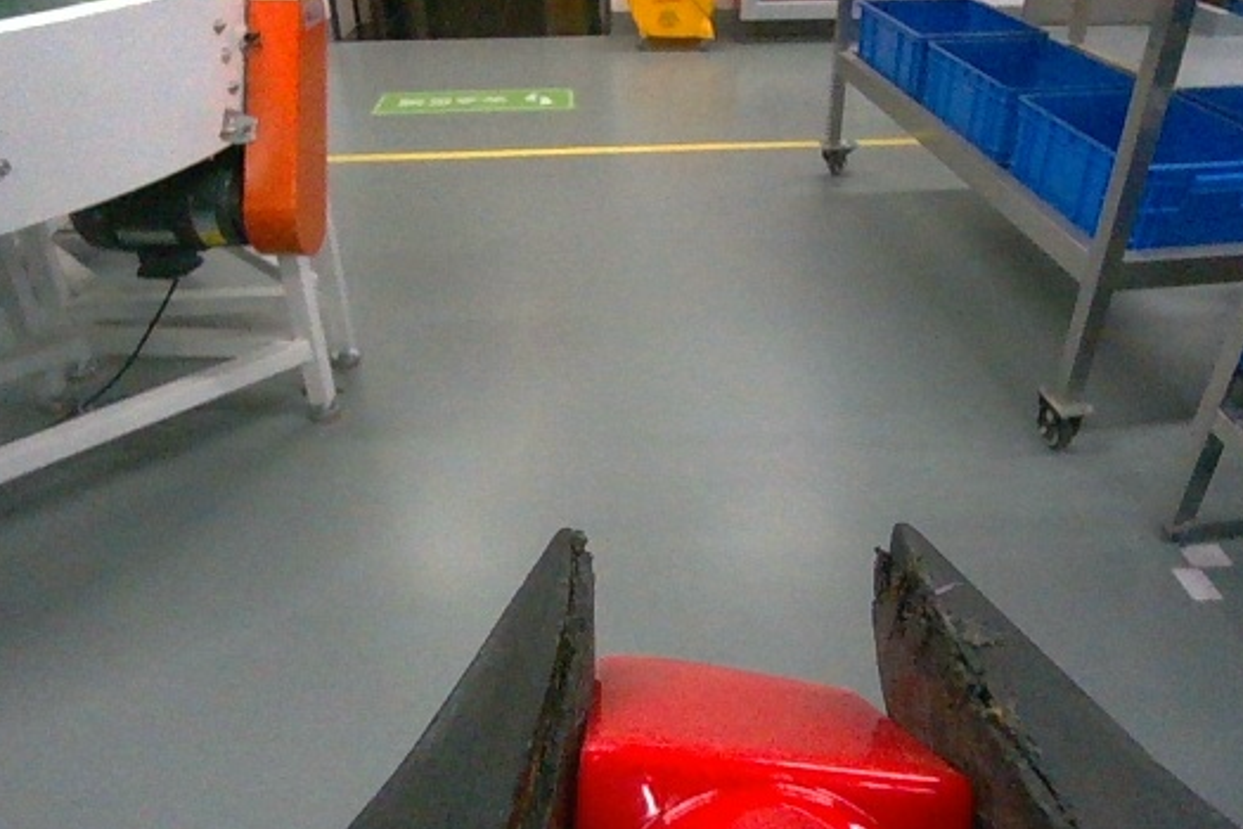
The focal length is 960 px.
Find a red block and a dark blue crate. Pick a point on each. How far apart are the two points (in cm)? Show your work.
Red block: pixel (744, 792), depth ≈ 7.3 cm
Dark blue crate: pixel (976, 76), depth ≈ 207.7 cm
Difference across the image ≈ 97.9 cm
Depth difference = 207.7 − 7.3 = 200.4 cm
Total distance = √(difference across the image² + depth difference²) = √(97.9² + 200.4²) = 223.0 cm
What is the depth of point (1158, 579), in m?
1.52
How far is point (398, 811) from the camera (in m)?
0.06
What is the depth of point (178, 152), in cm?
138.1
